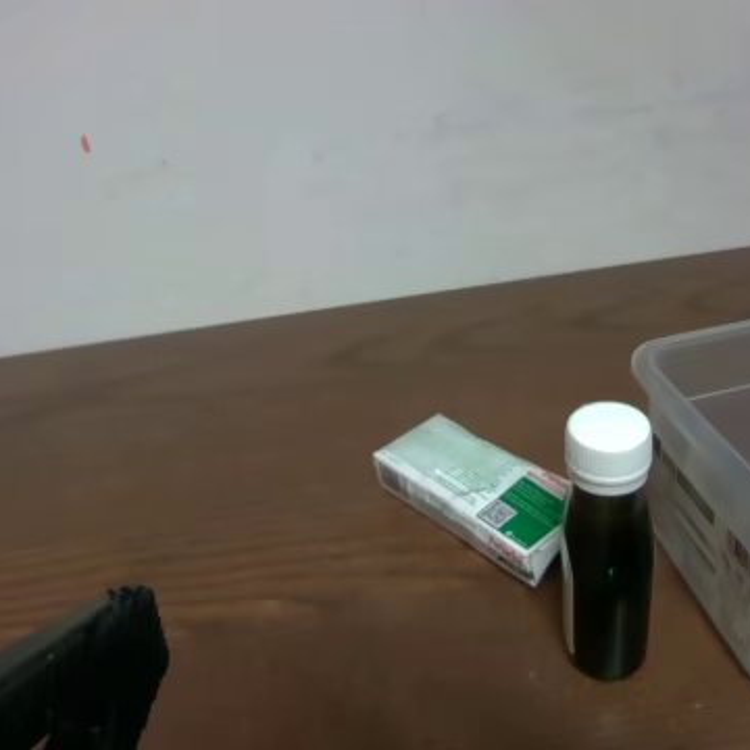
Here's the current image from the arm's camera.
Input: If grasping right here misses the white plastic cap located at (609, 434), was the gripper too far to the left or right in the camera view?
Output: Left
Input: If y counts upward from the bottom of the image, does max(y of the dark bottle located at (609, 548), y of the white plastic cap located at (609, 434)) equal the y of the dark bottle located at (609, 548)?
Output: No
Input: Scanning the photo from its left edge to its right, does the centre come after or before the dark bottle located at (609, 548)?
Output: Before
Input: Gripper's leading side when heading for the white plastic cap located at (609, 434), camera view: left or right?
Output: Right
